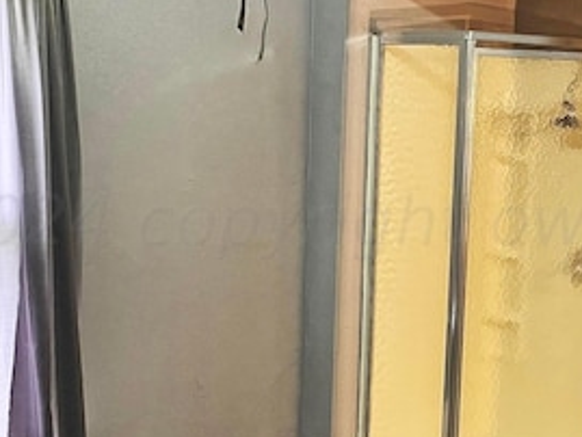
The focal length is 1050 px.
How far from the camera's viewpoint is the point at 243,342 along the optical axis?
3583 mm

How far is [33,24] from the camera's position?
2815 mm

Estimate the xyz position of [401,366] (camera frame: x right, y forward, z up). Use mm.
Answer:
(398, 3776, -535)

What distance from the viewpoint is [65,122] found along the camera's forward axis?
2.90 m

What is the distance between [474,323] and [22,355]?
5.03 feet

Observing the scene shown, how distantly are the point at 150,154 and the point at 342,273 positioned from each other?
0.83 metres

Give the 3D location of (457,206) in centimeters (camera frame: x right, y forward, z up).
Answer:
(56, 352, 4)

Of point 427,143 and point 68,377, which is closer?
point 68,377

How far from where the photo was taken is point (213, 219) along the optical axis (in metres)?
3.43

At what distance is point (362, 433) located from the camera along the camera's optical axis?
12.4 feet

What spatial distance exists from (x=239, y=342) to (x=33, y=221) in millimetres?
952

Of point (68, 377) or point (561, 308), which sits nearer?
point (68, 377)

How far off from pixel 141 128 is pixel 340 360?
1105 millimetres

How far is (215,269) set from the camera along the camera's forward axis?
3.46 meters

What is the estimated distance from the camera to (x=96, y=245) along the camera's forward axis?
10.3 ft

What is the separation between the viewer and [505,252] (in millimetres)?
3647

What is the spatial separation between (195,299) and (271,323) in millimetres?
359

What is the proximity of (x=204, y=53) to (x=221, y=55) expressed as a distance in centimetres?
7

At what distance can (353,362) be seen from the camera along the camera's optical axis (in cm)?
375

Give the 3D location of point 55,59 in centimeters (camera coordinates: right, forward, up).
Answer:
(-61, 287, 42)
